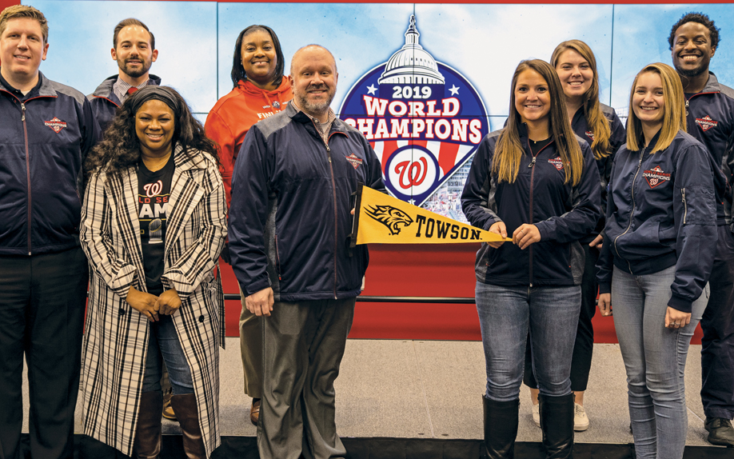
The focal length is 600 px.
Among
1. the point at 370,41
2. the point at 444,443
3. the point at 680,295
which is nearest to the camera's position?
the point at 680,295

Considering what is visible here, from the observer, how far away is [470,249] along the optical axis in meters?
4.25

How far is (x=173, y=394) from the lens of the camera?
229cm

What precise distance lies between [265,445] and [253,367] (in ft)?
1.65

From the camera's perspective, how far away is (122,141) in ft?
7.43

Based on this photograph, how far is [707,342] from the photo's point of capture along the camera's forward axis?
9.37ft

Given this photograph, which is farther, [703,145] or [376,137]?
[376,137]

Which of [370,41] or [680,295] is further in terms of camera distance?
[370,41]

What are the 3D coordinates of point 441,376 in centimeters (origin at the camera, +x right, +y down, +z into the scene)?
(43, 84, 346)

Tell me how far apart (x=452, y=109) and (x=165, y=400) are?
8.40 feet

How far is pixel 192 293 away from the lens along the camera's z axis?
228cm

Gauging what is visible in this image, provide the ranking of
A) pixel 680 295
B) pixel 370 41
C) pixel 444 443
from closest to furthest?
pixel 680 295 < pixel 444 443 < pixel 370 41

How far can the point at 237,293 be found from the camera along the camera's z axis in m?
4.30

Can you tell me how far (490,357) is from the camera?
2346mm

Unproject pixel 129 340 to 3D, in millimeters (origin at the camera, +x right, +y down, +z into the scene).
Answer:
(-882, 412, 2225)

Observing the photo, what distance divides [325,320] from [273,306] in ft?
0.71

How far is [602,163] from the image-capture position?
9.14ft

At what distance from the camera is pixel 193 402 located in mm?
2284

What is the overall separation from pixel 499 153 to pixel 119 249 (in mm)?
1488

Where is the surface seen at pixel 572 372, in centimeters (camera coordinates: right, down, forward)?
(96, 66, 282)

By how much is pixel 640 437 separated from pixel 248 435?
1.62 metres

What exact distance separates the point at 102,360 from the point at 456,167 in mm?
2650

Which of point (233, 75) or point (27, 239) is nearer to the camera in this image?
point (27, 239)
